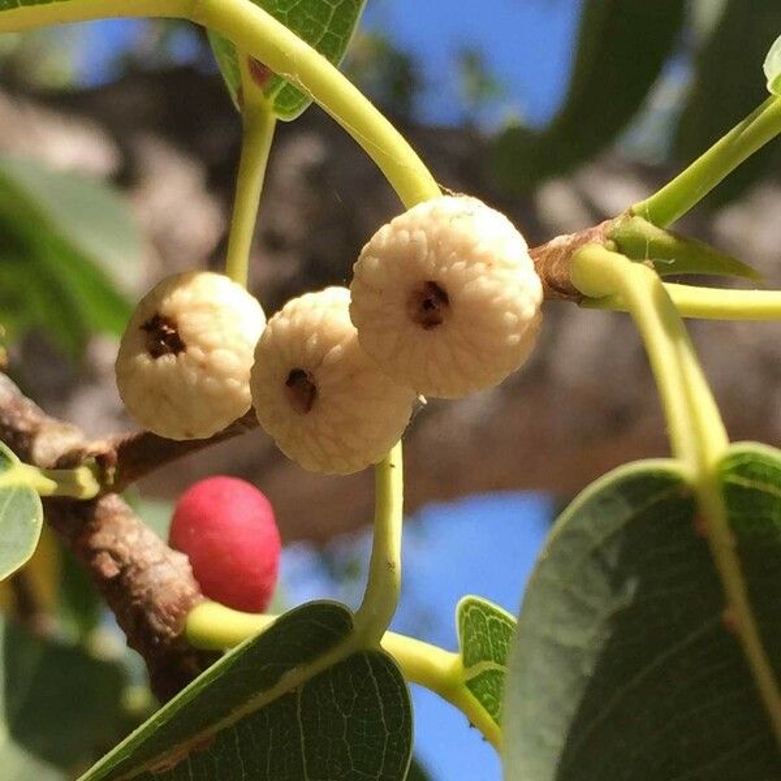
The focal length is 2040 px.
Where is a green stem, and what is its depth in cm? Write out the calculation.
Position in the image: (398, 646)
Edges: (190, 615), (497, 726)
Apparent size = √((497 - 190)² + (726 - 615)²) = 326 px
Real size ≈ 2.0 cm
Depth = focal length · real size / apparent size = 2040 · 2.0 / 326 = 12.5 cm
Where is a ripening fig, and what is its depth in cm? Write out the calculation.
Position in the image: (447, 297)
Edges: (444, 396), (449, 195)
Apparent size = √((449 - 444)² + (396 - 195)²) = 201 px
Real size ≈ 1.0 cm
Depth = focal length · real size / apparent size = 2040 · 1.0 / 201 = 10.1 cm
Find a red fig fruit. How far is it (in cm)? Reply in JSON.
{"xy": [229, 542], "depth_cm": 13.8}
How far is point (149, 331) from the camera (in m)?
0.120
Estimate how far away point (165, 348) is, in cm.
11.9
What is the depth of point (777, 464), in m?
0.097
